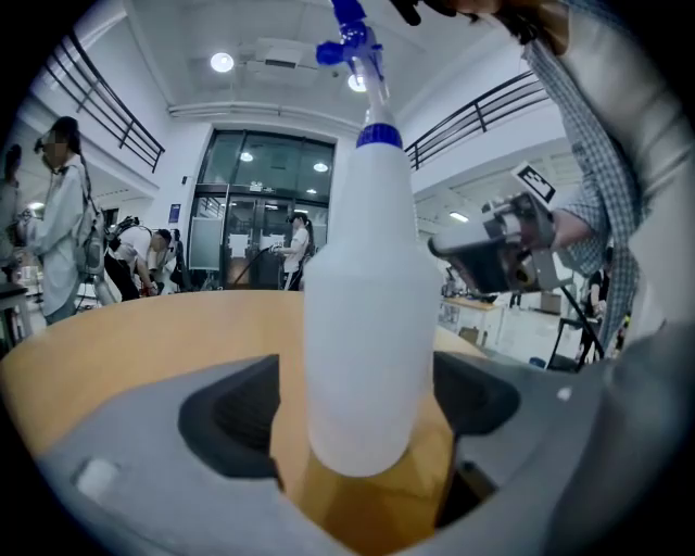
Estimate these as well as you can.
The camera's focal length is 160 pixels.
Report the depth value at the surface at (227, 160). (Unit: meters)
2.67 m.
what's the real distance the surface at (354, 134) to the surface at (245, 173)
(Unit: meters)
2.72 m.
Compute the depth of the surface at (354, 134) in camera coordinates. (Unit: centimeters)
327 cm.
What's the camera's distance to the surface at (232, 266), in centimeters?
297 cm.
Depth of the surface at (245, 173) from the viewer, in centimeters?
289 cm.
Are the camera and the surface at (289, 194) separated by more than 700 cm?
Nope.
